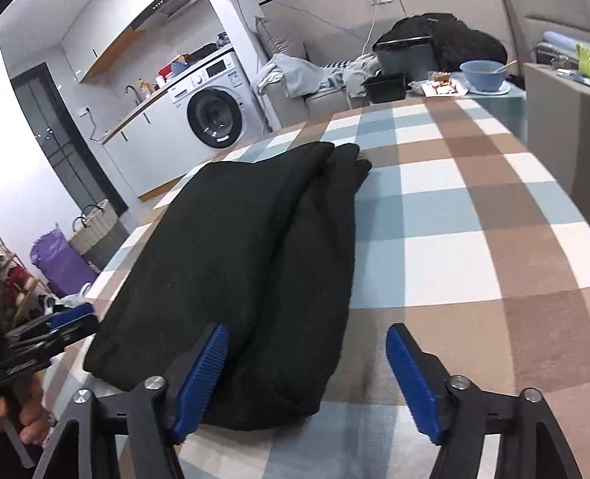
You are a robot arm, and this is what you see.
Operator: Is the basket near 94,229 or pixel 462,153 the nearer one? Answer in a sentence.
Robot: Of the two, the basket near 94,229 and pixel 462,153, the one nearest the camera is pixel 462,153.
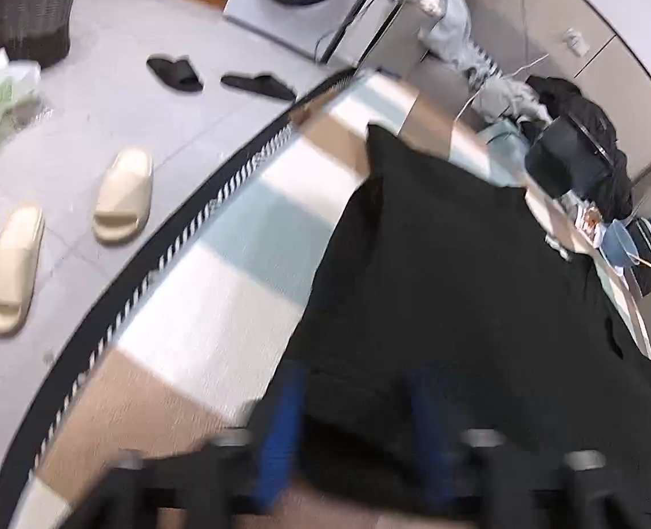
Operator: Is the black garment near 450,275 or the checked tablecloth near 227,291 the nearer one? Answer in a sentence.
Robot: Of the two, the black garment near 450,275 and the checked tablecloth near 227,291, the one nearest the camera is the checked tablecloth.
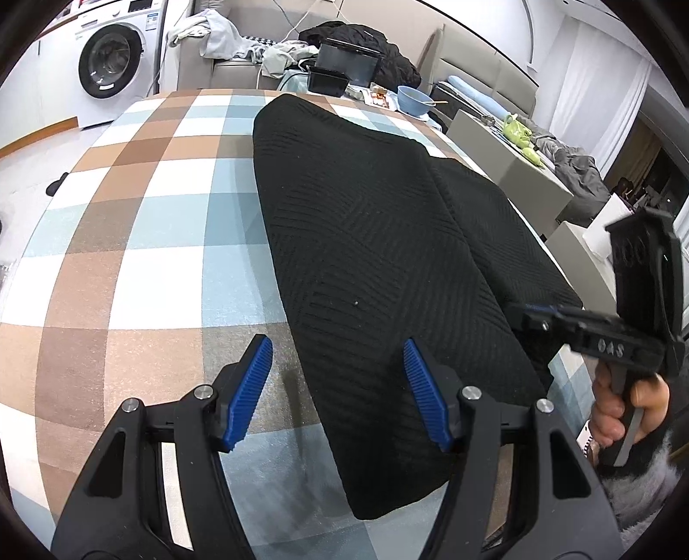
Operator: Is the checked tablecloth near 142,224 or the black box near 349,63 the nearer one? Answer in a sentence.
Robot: Of the two, the checked tablecloth near 142,224 and the black box near 349,63, the one nearest the camera is the checked tablecloth.
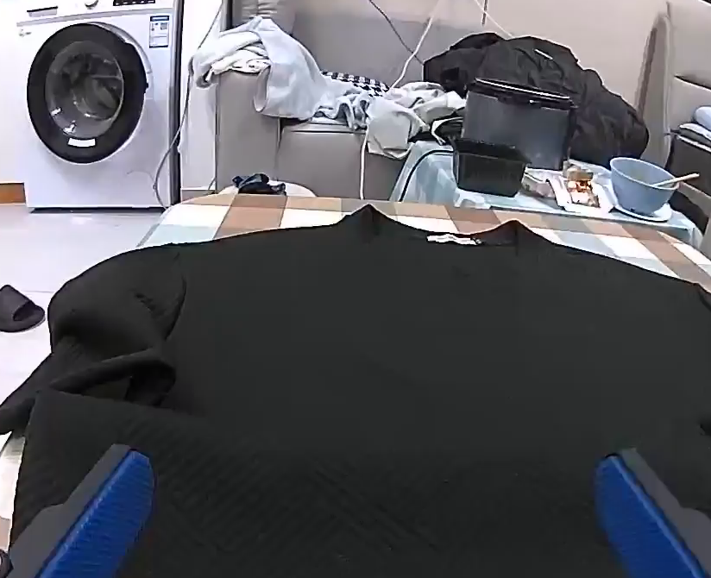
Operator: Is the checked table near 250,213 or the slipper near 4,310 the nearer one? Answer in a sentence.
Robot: Of the two, the checked table near 250,213 and the slipper near 4,310, the one nearest the camera is the checked table.
